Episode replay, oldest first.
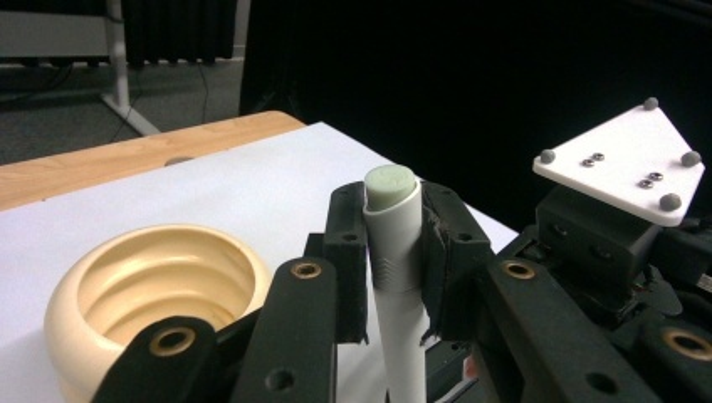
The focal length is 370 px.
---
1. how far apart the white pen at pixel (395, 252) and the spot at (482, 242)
approximately 2.2 cm
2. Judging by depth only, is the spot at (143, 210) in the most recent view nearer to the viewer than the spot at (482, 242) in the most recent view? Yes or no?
no
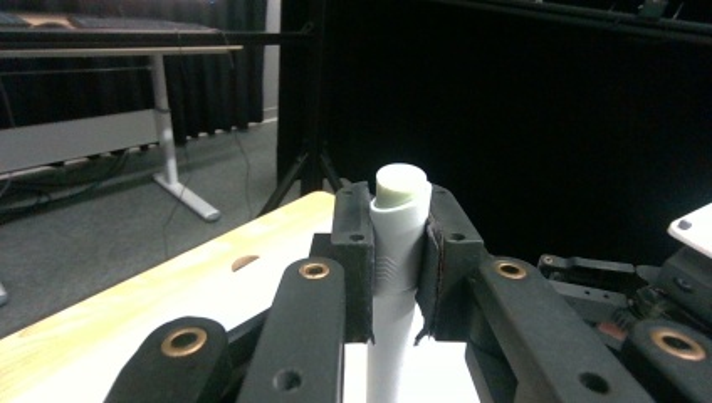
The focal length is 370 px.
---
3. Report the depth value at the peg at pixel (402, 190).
approximately 8.7 cm
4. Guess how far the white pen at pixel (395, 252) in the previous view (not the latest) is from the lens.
approximately 9.0 cm
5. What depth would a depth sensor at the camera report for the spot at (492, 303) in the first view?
approximately 6.7 cm
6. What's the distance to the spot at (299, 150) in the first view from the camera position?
approximately 52.3 cm
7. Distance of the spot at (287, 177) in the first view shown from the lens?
approximately 46.1 cm
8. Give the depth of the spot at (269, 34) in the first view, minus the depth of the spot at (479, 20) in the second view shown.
36.1 cm
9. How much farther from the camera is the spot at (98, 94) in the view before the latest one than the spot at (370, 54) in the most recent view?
42.0 cm
